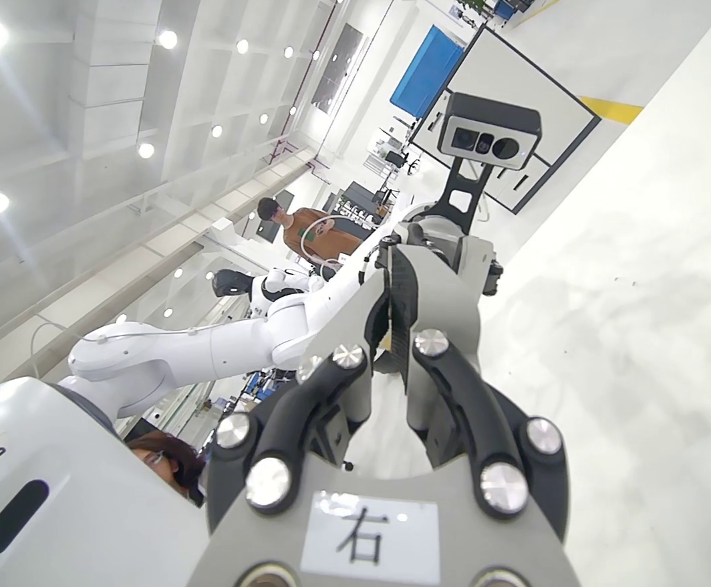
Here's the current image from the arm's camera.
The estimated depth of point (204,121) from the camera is 4.38 m.
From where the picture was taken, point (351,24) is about 5.53 m away.
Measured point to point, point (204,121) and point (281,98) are 1.81 m apart.
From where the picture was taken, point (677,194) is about 0.28 m away.
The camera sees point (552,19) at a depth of 3.52 m.
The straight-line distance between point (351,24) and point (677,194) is 7.28 m.
